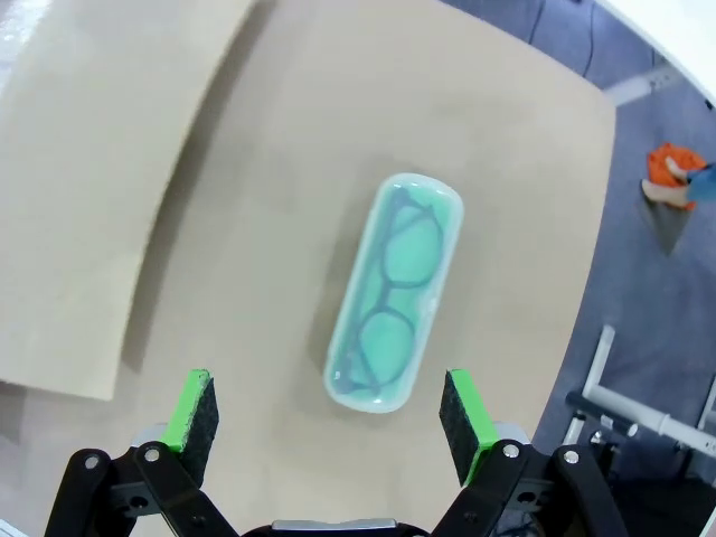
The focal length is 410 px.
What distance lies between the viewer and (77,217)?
199 millimetres

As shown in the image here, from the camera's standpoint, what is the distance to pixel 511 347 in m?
0.305

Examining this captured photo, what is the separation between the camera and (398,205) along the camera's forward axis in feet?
0.862

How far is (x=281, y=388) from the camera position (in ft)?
0.915

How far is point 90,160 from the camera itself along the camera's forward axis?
0.642ft

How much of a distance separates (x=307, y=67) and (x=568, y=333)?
30.2 centimetres

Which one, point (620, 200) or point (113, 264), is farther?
point (620, 200)

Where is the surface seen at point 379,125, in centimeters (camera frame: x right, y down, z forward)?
(1.5, -11.0, 28.2)

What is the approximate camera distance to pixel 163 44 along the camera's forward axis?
0.205 metres

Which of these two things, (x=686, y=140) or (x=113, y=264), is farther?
(x=686, y=140)

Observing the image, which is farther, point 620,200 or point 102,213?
point 620,200

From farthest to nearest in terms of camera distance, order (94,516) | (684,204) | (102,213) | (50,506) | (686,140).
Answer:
(686,140) > (684,204) > (50,506) > (102,213) > (94,516)

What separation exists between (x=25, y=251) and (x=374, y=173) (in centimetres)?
23.9

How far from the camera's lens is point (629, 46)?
4.256 feet

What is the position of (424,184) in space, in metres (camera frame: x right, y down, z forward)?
(0.044, -0.062, 0.264)

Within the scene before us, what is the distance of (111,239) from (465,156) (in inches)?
10.07

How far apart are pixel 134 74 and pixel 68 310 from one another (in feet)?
0.495

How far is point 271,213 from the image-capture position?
273mm

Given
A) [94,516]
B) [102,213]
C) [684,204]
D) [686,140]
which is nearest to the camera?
[94,516]

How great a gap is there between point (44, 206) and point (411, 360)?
253mm

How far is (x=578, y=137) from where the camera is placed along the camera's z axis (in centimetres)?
30.9

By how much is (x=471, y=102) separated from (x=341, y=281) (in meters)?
0.174

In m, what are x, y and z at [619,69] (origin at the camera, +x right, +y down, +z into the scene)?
(1.099, -0.871, 1.293)
